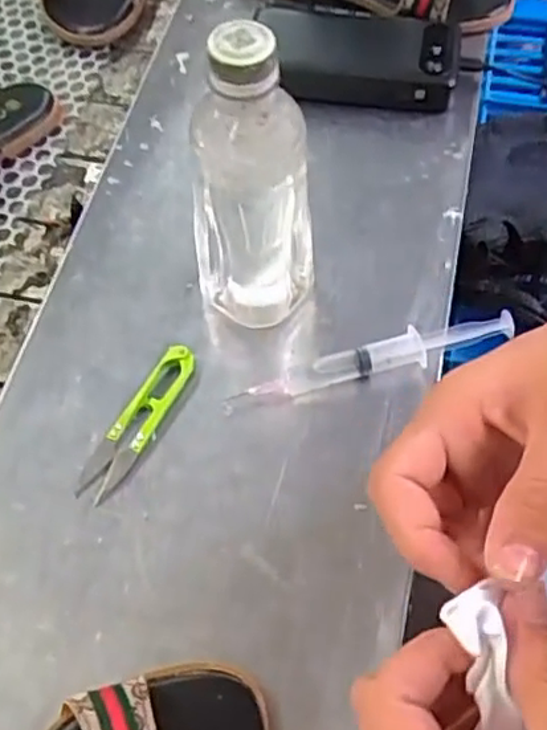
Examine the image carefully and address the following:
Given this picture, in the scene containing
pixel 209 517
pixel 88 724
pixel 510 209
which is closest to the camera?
pixel 88 724

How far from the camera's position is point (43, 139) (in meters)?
0.598

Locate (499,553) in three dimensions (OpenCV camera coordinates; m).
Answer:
(0.072, 0.060, 0.242)

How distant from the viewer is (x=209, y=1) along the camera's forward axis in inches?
24.85

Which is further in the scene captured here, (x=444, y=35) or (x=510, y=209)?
(x=510, y=209)

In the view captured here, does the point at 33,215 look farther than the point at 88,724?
Yes

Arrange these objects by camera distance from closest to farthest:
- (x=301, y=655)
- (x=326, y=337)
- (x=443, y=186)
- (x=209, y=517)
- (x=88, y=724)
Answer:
(x=88, y=724)
(x=301, y=655)
(x=209, y=517)
(x=326, y=337)
(x=443, y=186)

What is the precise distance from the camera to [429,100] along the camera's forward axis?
55.6 cm

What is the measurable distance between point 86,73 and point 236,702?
1.653 feet

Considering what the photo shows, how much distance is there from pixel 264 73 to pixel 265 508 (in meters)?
0.213

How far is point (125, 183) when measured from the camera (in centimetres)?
53.0

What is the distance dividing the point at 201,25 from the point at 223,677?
0.485m

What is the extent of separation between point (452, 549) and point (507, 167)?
49.4 centimetres

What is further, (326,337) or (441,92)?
(441,92)

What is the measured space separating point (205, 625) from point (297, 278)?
209mm

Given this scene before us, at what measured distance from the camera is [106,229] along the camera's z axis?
0.508 meters

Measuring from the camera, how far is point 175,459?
42.7 centimetres

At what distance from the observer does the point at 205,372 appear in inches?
17.95

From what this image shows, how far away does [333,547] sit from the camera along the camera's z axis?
39.9cm

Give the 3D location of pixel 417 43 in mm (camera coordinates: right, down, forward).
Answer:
(100, -222, 549)

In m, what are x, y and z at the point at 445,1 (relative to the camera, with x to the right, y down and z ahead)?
(0.125, -0.262, 0.577)

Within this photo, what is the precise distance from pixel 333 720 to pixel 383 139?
387mm

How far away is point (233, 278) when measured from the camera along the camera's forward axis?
453 millimetres
